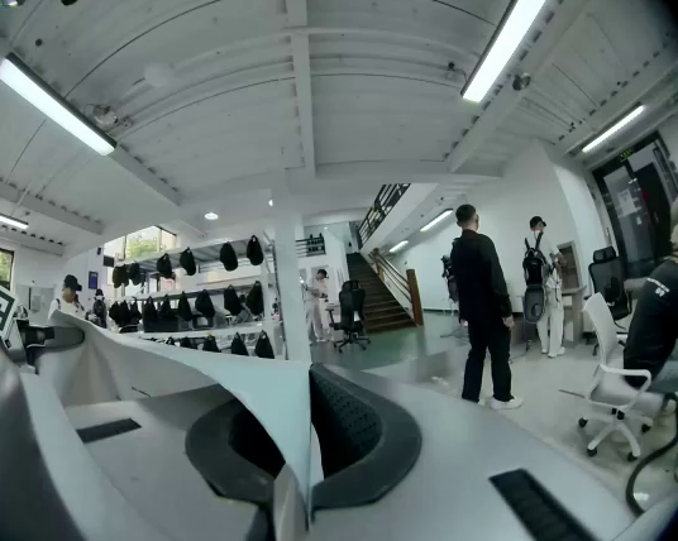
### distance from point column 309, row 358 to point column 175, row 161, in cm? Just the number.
264

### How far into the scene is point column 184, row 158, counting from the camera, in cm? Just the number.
151

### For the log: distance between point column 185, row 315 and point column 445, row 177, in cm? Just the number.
360

